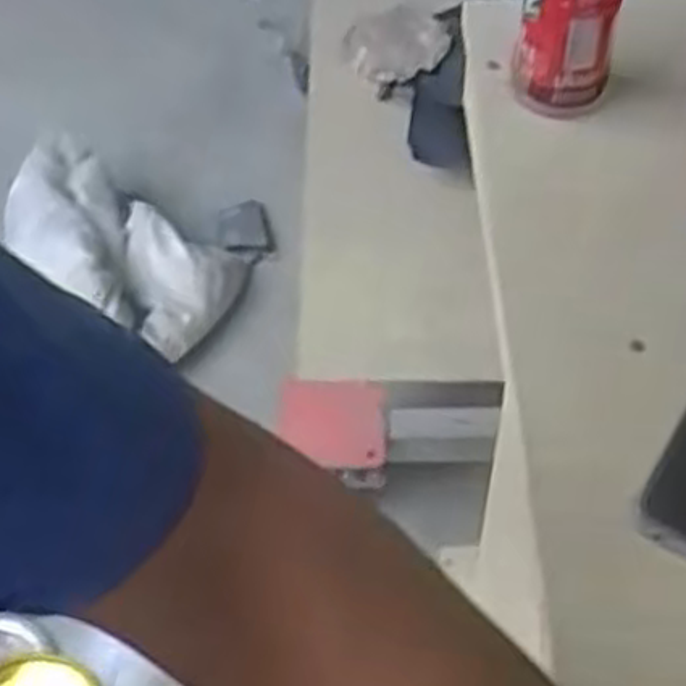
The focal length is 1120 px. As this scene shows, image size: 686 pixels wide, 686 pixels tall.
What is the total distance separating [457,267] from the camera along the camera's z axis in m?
1.381

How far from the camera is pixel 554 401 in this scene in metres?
0.504

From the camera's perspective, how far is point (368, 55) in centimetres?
158.6

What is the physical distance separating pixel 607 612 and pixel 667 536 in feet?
0.135

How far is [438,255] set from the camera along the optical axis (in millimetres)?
1408

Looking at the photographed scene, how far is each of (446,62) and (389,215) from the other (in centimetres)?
22.9

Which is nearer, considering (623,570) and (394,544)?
(394,544)

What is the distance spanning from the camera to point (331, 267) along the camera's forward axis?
1.581 metres

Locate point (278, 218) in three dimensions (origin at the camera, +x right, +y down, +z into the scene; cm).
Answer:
(-9.1, -17.7, 162.0)

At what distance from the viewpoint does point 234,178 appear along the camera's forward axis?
169.7 centimetres

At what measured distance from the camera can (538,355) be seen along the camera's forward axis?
0.525 m

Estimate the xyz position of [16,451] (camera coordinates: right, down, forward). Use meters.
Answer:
(-0.073, 0.024, 0.261)

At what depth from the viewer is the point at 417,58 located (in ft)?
5.046

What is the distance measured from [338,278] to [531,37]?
1.012m

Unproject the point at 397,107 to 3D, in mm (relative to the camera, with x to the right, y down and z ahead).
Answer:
(74, -314, 1497)

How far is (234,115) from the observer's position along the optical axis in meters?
1.704

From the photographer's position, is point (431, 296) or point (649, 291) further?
point (431, 296)

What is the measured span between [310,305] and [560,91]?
103.5 cm

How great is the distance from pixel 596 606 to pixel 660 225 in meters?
0.206

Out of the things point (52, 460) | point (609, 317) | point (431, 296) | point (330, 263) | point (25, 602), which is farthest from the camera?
point (330, 263)

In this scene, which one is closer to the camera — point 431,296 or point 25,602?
point 25,602

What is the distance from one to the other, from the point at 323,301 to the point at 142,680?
0.580 meters

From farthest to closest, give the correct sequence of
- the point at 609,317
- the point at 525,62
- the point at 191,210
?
the point at 191,210 → the point at 525,62 → the point at 609,317
